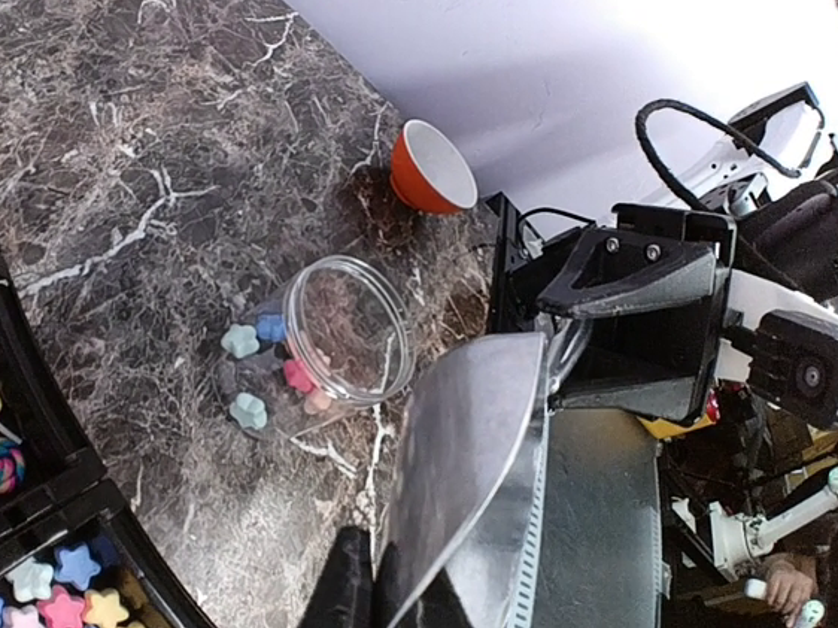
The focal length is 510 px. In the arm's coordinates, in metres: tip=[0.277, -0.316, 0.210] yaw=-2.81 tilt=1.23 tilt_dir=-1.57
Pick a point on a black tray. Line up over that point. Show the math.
Black tray: at (97, 513)
Where the gripper would land: (384, 545)
Error right in the picture ≈ -0.025 m
Error up in the picture ≈ 0.018 m
Picture right, in the arm's axes = (cos(yaw), sin(yaw)) = (cos(-2.81), sin(-2.81)) = (-0.946, -0.326)
Picture up, in the arm's axes = (-sin(yaw), cos(yaw)) = (0.326, -0.946)
Move = error right · picture right + error up · picture up = -0.025 · (-0.946, -0.326) + 0.018 · (0.326, -0.946) = (0.030, -0.009) m
New position = tip + move = (0.277, -0.316) + (0.030, -0.009) = (0.307, -0.325) m
Length of the move = √(0.030² + (-0.009)²) = 0.031 m
Already lined up (within 0.02 m)? 0.031 ≥ 0.02, so no
